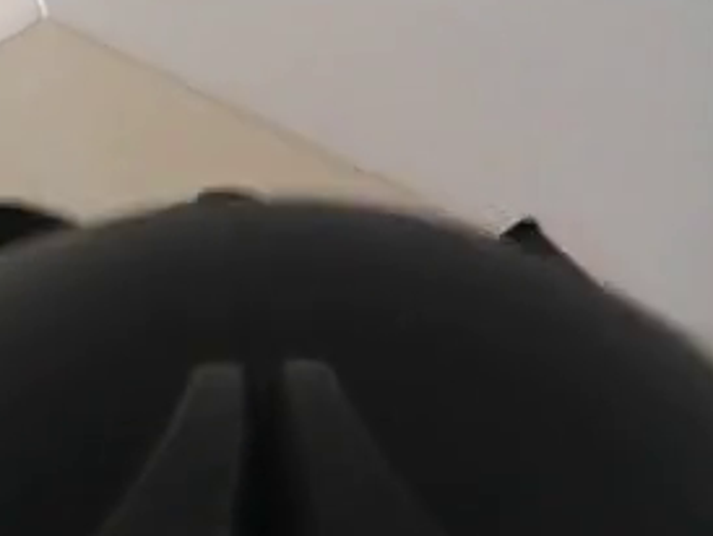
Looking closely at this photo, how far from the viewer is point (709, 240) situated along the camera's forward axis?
644 millimetres

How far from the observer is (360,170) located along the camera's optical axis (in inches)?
32.63

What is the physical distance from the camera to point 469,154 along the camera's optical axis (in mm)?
732

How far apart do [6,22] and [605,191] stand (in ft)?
1.700

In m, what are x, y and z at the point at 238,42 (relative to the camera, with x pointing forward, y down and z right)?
(0.817, -0.145, -0.076)

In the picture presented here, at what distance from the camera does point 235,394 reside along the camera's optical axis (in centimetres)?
11.0

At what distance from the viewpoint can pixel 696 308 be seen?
0.687 m

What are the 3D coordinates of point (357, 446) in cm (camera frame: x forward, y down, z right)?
(10.1, 1.4, 0.0)

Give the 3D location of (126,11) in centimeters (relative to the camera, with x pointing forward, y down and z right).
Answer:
(89.4, -18.2, -16.4)

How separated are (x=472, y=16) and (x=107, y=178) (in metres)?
0.314

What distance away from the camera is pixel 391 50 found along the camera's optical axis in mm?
716

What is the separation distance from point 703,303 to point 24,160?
18.37 inches

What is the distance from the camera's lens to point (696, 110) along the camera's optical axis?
23.31 inches

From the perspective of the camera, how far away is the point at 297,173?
835 mm

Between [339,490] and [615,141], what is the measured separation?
569mm

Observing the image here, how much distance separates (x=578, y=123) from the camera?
2.138 feet

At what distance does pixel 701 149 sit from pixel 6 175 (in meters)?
0.484
